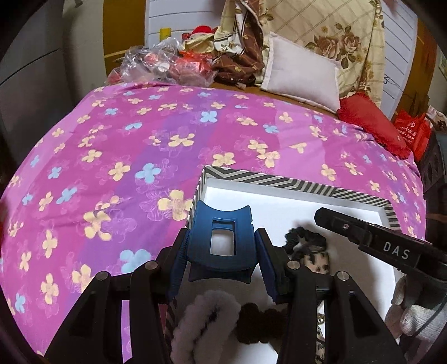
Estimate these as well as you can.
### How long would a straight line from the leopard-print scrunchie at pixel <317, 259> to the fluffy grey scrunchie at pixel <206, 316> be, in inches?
4.2 inches

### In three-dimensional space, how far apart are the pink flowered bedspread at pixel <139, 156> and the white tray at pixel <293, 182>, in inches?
9.1 inches

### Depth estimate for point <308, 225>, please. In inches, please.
7.8 inches

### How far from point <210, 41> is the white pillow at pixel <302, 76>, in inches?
17.8 inches

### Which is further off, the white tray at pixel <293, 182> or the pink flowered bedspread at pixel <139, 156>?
the pink flowered bedspread

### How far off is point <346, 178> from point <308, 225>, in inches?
6.7 inches

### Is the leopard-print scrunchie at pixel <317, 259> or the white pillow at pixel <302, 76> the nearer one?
the leopard-print scrunchie

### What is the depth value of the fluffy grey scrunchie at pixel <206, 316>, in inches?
3.6 inches

